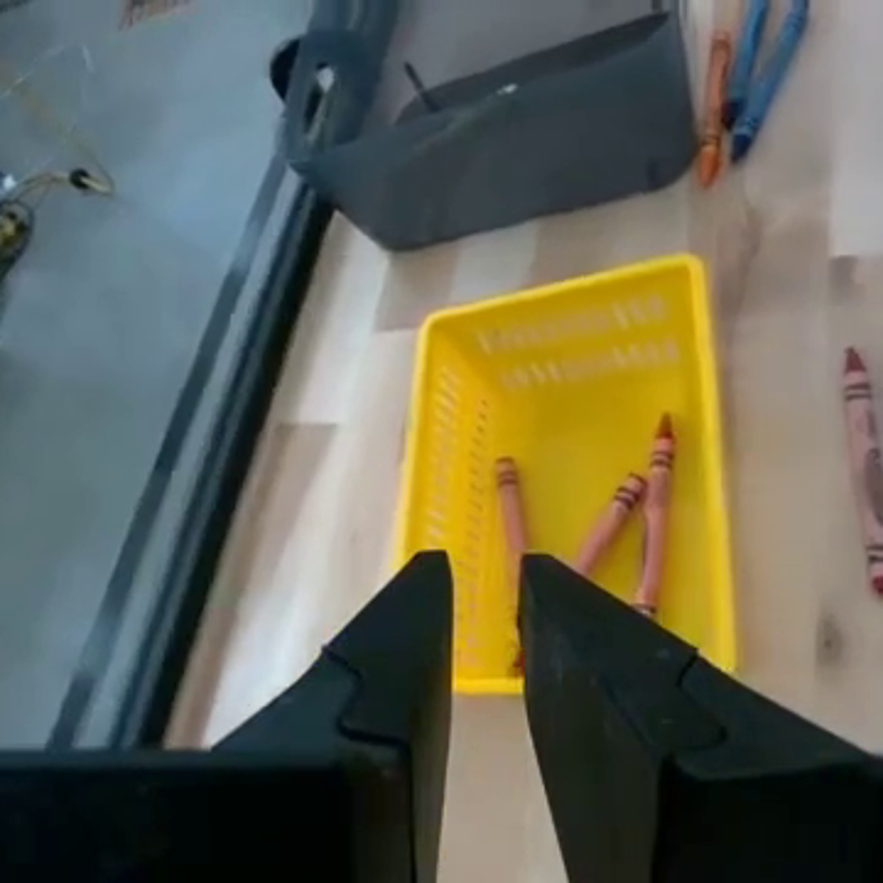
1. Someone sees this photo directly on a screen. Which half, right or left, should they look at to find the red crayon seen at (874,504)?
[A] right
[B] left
[A]
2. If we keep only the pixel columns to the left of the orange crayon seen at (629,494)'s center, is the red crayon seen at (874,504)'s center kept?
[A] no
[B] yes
[A]
